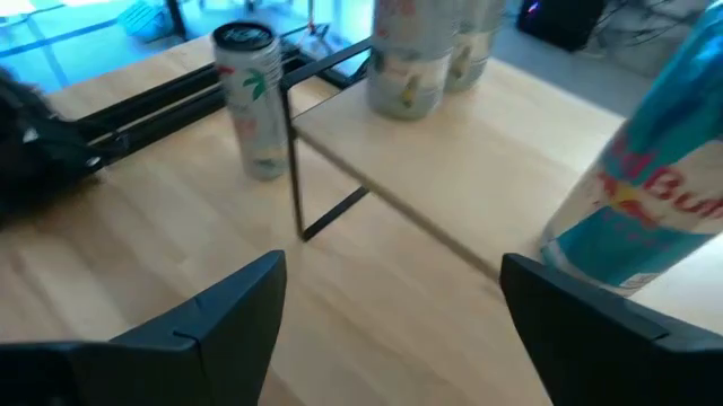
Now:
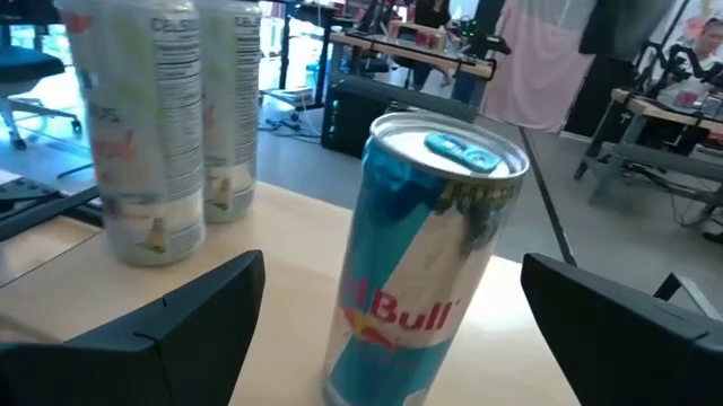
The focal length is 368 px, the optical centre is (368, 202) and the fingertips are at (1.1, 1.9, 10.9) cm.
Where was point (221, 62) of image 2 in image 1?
out of view
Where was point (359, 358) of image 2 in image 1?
[604, 227]
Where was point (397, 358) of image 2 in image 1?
[649, 235]
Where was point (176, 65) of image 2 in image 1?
out of view
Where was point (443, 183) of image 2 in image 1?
out of view
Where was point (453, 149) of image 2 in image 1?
out of view
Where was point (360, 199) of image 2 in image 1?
[671, 77]
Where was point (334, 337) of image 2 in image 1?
[575, 204]
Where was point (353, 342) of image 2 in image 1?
[603, 211]
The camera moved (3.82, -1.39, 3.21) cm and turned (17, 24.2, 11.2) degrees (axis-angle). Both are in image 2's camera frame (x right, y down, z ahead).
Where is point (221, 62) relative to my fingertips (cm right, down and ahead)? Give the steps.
Same point in image 1: out of view, so can't triangulate
Estimated depth ≈ 21.8 cm
Right of the camera = (x − centre x) × depth ÷ focal length = (221 − 368) × 21.8 ÷ 368 = -8.7 cm
Down from the camera = (y − centre y) × depth ÷ focal length = (62 − 202) × 21.8 ÷ 368 = -8.3 cm
From the fingertips = (right, down, depth) − fingertips = (-8.7, -8.3, 21.8) − (1.1, 1.9, 10.9) = (-9.8, -10.2, 10.9) cm
Would the fingertips close on that exact spot? no
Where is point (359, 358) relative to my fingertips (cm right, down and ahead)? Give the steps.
Same point in image 1: (604, 227)
Lens distortion: small
Without the rotation = (604, 227) rotated by (-17, -24.2, -11.2) degrees = (439, 302)
Disparity in x = 439 − 359 = 80 px
Pixels from centre = 439 − 368 = 71 px
Depth = (focal length × move right − pixels from centre × move ahead) ÷ disparity = (368 × 3.82 − 71 × 3.21) ÷ 80 = (1405.76 − 227.91) ÷ 80 = 1177.85 ÷ 80 = 14.7 cm
Right of the camera = (x − centre x) × depth ÷ focal length = (359 − 368) × 14.7 ÷ 368 = -0.4 cm
Down from the camera = (y − centre y) × depth ÷ focal length = (358 − 202) × 14.7 ÷ 368 = 6.2 cm
From the fingertips = (right, down, depth) − fingertips = (-0.4, 6.2, 14.7) − (1.1, 1.9, 10.9) = (-1.5, 4.3, 3.8) cm
Would the fingertips close on that exact spot? no
